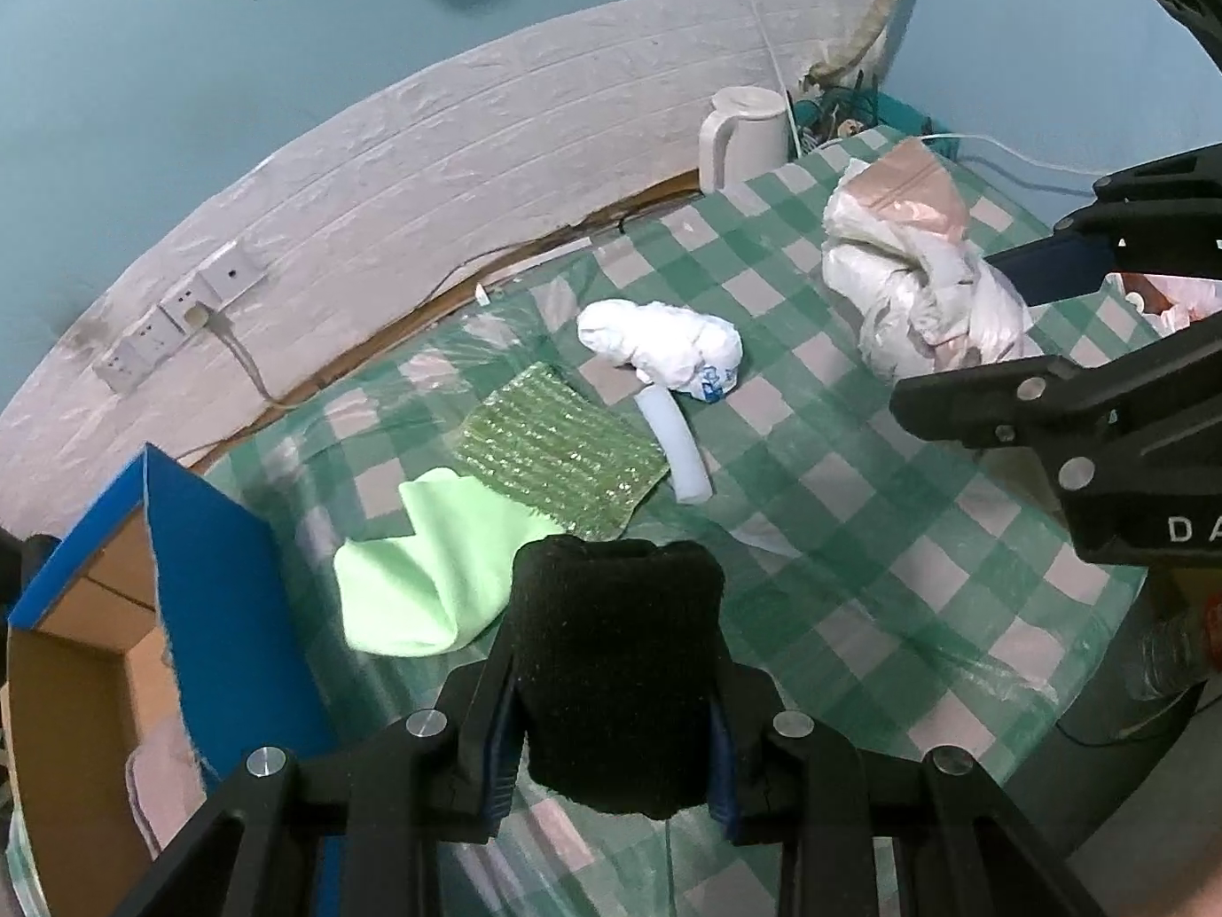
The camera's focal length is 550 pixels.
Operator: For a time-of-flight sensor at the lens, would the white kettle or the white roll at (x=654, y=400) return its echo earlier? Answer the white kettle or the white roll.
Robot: the white roll
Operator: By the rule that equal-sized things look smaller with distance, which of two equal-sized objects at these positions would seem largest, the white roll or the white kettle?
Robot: the white roll
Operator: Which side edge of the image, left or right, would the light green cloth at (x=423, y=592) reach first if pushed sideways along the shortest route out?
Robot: left
